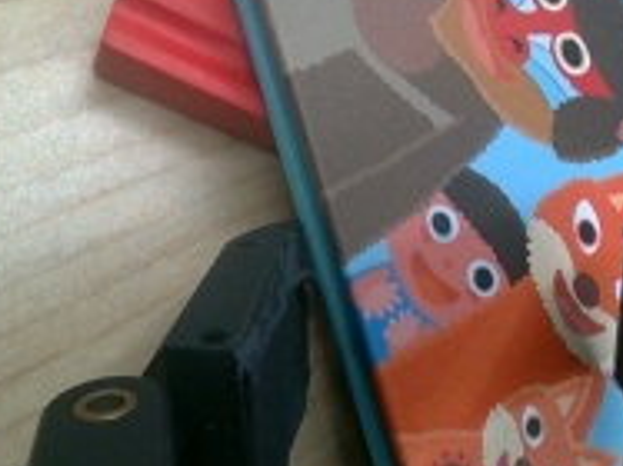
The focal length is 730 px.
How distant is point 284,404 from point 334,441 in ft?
0.105

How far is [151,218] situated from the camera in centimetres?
10.6

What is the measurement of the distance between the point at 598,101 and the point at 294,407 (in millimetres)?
62

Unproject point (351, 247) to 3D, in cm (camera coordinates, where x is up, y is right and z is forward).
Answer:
(-0.2, 0.5, 8.5)

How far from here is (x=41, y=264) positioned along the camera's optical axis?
0.325 feet

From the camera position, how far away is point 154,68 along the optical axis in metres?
0.100

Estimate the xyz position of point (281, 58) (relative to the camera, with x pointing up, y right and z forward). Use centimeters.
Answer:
(2.0, -0.3, 8.7)

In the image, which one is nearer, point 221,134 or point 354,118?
point 354,118

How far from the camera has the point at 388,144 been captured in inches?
3.49

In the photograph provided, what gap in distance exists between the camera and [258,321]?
7.3 centimetres

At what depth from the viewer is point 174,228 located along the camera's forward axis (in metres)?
0.106

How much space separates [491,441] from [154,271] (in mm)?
52

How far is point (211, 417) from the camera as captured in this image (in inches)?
2.73

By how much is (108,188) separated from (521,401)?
0.063 m

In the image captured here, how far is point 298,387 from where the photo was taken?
0.085 m

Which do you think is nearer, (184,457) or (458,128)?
(184,457)

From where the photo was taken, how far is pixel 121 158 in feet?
0.347

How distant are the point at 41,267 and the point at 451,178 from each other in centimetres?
5.5

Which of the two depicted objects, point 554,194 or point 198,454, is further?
point 554,194

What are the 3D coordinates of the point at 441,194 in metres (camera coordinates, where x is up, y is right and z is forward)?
(0.005, 0.016, 0.090)

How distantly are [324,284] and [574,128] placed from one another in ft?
0.143
